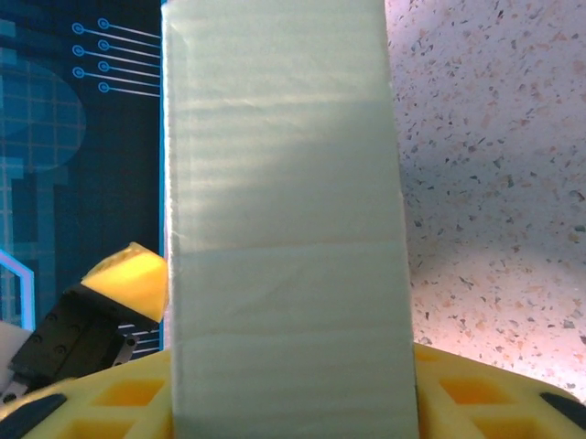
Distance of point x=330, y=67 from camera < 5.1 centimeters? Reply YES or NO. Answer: NO
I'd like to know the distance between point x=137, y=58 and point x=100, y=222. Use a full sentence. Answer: The actual distance between point x=137, y=58 and point x=100, y=222 is close to 31.3 centimeters.
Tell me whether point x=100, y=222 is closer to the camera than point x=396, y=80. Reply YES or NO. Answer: NO
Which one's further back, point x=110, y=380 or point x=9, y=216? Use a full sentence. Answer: Of point x=110, y=380 and point x=9, y=216, the more distant from the viewpoint is point x=9, y=216.
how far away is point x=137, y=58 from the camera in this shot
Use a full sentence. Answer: Point x=137, y=58 appears at a camera distance of 66.5 centimeters.
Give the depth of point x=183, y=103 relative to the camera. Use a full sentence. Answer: From where the picture was taken, point x=183, y=103 is about 6.3 centimeters away.
